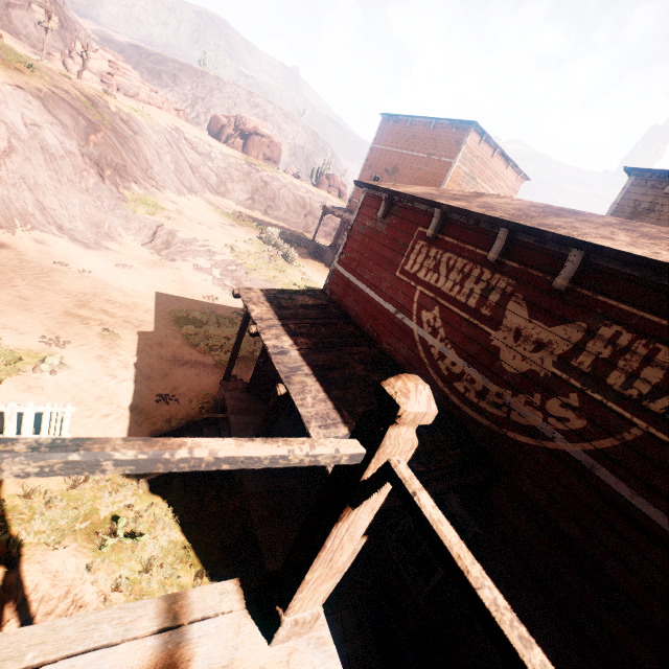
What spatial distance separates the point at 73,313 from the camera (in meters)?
11.0

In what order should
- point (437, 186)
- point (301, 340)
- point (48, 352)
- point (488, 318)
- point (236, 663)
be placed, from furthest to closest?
point (437, 186), point (48, 352), point (301, 340), point (488, 318), point (236, 663)

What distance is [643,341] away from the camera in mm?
3488

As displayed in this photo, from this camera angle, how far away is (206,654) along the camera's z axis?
1185mm

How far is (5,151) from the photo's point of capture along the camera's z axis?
14562mm

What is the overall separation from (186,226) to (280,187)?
2314cm

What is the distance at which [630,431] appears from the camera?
136 inches

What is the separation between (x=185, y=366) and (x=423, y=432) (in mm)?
8594

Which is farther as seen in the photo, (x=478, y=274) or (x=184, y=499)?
(x=184, y=499)

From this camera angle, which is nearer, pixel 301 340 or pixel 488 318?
pixel 488 318

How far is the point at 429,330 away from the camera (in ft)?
19.4

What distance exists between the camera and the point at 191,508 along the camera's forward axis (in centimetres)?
656

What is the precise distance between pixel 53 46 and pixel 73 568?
53026 mm

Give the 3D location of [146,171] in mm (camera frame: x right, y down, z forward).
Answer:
(-12998, -11260, 23172)

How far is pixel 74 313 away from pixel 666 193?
19.0m

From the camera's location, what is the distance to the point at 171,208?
2244 cm

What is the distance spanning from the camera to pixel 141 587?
5.30 m

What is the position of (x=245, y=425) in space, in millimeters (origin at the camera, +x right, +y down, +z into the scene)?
(-2156, 2207, 8070)

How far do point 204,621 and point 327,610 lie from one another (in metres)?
5.01

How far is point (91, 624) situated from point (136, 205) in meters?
23.8

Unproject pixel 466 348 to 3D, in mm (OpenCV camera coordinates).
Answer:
(2061, 220, 5215)

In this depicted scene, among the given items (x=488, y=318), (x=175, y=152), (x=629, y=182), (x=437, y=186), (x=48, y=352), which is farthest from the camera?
(x=175, y=152)

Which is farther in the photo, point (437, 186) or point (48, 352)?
point (437, 186)
